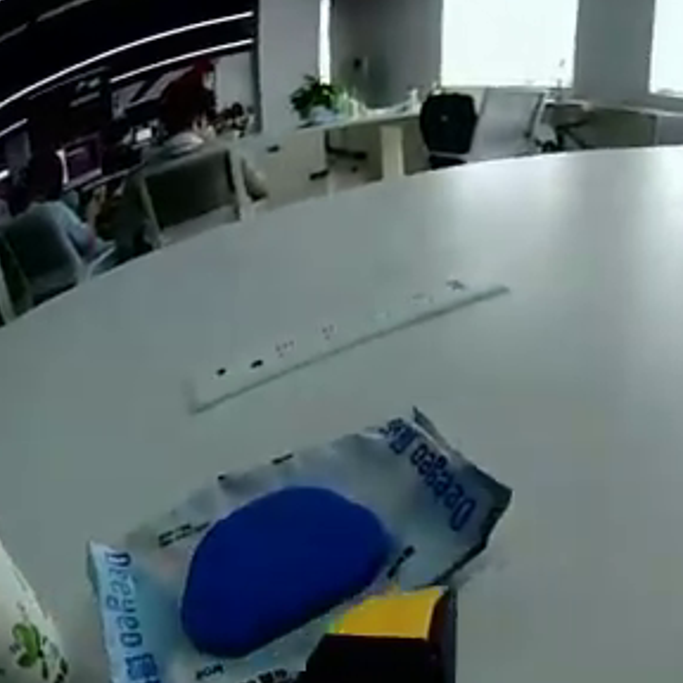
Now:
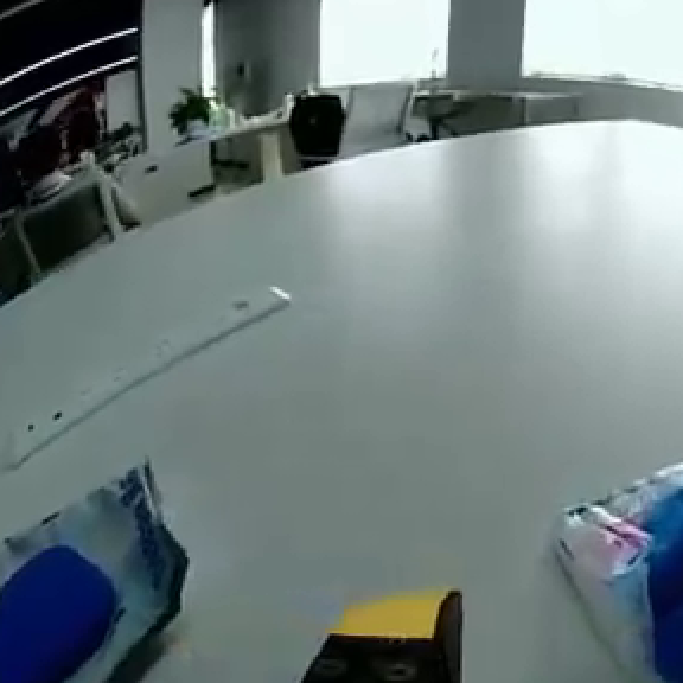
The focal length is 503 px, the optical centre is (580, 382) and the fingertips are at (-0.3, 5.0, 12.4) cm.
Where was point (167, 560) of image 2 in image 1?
[480, 500]
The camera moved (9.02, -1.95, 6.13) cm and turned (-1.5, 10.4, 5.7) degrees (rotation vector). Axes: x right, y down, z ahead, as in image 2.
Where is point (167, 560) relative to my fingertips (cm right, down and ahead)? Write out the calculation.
Match in image 1: (480, 500)
Lens distortion: too large to triangulate
Depth by eye ~ 14.1 cm
Right of the camera ~ -16.7 cm
Down from the camera ~ 7.2 cm
Offset = (right, down, depth) - fingertips = (-16.7, 7.2, 14.1) - (-0.3, 5.0, 12.4) = (-16.4, 2.2, 1.7) cm
Between the fingers? no
